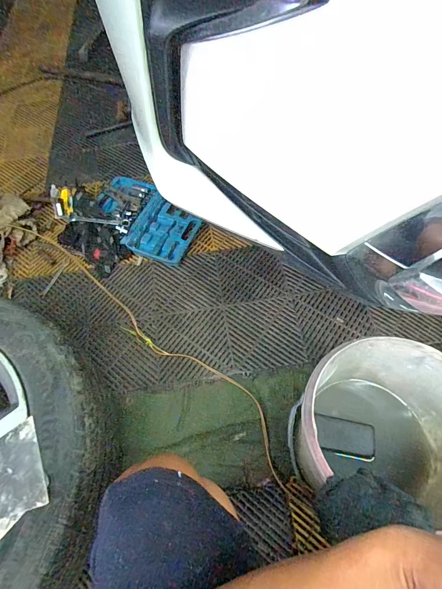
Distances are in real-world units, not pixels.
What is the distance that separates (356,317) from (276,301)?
22.3 centimetres

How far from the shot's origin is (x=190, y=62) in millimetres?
427

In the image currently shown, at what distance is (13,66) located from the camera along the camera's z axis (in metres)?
1.468

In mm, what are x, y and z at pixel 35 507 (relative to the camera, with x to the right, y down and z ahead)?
(-295, 337, 518)

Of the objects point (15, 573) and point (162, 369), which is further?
point (162, 369)

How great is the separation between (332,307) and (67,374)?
68.9 cm

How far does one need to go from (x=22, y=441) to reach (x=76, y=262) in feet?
2.001

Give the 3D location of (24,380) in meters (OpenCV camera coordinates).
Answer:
(-0.370, 0.163, 0.617)

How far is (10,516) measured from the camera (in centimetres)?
51.7

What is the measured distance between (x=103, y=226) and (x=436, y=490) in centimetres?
105.8

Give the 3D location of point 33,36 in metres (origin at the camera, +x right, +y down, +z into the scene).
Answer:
(-0.862, -1.190, 1.504)

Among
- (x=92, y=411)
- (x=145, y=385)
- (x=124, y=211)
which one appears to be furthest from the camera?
(x=124, y=211)

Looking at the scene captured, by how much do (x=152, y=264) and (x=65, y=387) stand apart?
19.89 inches

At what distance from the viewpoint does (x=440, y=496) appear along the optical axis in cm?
58.6

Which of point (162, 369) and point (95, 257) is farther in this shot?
point (95, 257)

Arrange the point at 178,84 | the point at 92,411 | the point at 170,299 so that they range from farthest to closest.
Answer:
the point at 170,299
the point at 92,411
the point at 178,84

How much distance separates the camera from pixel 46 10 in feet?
4.996

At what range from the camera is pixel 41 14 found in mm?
1521

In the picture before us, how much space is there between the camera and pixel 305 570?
0.285 metres

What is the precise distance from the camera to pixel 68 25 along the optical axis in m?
1.609

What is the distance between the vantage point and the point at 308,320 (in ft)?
3.013

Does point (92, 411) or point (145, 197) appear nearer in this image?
point (92, 411)

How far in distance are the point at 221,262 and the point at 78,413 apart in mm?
598
